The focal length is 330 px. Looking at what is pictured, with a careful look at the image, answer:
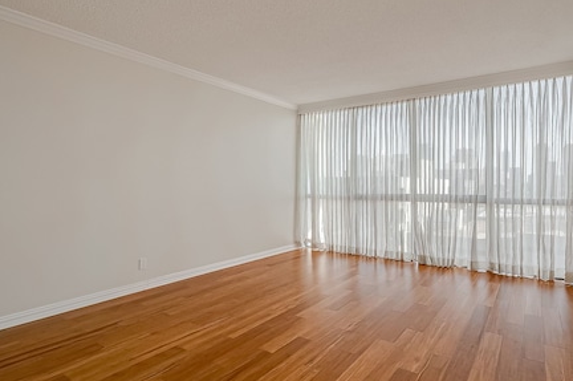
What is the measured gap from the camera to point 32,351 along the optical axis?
2.58 m

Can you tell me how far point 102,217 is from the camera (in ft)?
11.8

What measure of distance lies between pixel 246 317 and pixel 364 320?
3.55ft

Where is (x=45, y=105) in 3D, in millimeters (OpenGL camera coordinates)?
(-2210, 790, -3171)

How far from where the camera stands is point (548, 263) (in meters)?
3.88

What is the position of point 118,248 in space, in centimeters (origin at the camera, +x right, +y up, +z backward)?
(-181, -63, -371)

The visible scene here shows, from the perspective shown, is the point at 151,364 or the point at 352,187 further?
the point at 352,187

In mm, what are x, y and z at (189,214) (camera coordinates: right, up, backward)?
(-1262, -311, -4405)

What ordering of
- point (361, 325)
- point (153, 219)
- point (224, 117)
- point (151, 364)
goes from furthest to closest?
point (224, 117) > point (153, 219) > point (361, 325) > point (151, 364)

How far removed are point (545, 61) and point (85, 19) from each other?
4.99 meters

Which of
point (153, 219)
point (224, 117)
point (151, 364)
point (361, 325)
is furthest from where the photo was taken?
point (224, 117)

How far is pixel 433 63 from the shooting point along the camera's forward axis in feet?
12.6

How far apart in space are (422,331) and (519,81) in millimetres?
3475

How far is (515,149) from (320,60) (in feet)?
9.16

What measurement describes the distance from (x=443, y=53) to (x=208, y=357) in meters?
3.77

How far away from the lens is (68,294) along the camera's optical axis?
334cm

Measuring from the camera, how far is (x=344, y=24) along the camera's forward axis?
9.69 feet

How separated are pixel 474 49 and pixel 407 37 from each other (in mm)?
862

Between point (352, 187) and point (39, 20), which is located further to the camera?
point (352, 187)

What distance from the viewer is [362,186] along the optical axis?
5.50 m

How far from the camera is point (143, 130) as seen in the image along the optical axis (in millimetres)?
3895

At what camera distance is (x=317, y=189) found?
605 cm

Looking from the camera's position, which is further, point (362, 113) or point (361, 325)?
point (362, 113)
